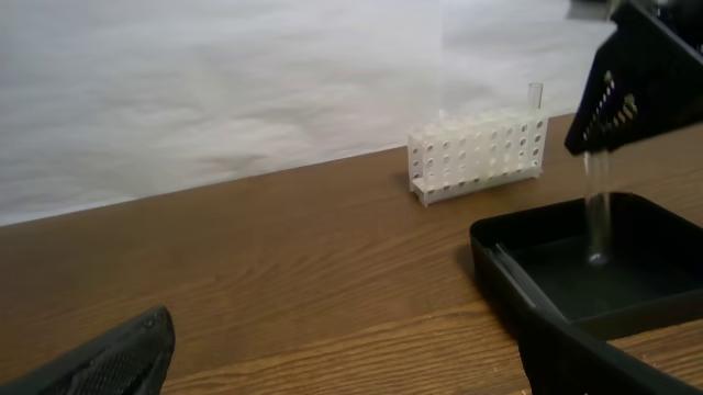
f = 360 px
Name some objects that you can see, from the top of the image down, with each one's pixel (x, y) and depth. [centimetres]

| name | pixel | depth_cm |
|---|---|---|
| white test tube rack | [449, 158] | 45.7 |
| black plastic tray | [653, 279] | 31.6 |

